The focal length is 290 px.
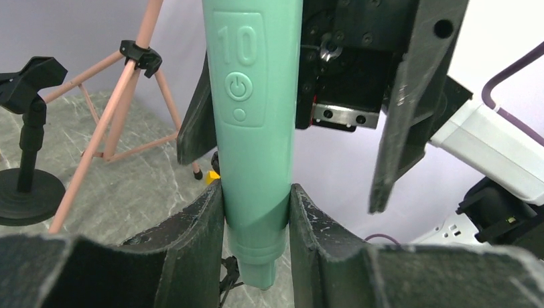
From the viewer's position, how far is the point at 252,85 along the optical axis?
0.320 feet

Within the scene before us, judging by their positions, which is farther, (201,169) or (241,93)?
(201,169)

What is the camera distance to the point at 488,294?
3.1 cm

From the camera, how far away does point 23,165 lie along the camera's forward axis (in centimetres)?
41.4

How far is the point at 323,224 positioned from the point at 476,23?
62.0cm

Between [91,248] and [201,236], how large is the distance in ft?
0.156

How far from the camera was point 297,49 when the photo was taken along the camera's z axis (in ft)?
0.330

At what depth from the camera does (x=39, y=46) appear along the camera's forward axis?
0.568 metres

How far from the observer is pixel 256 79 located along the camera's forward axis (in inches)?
3.81

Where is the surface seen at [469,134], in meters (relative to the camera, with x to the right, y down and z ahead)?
(0.185, -0.019, 0.268)

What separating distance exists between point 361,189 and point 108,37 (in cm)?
71.4

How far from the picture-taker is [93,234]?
466mm

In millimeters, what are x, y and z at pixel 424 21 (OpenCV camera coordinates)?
(63, -55, 118)

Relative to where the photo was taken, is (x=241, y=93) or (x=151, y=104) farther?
(x=151, y=104)

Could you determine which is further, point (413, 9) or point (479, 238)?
point (479, 238)

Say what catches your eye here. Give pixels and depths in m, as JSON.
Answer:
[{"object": "teal-green microphone", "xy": [256, 92], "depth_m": 0.099}]

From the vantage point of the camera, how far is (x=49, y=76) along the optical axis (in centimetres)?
35.2

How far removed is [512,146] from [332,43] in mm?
243
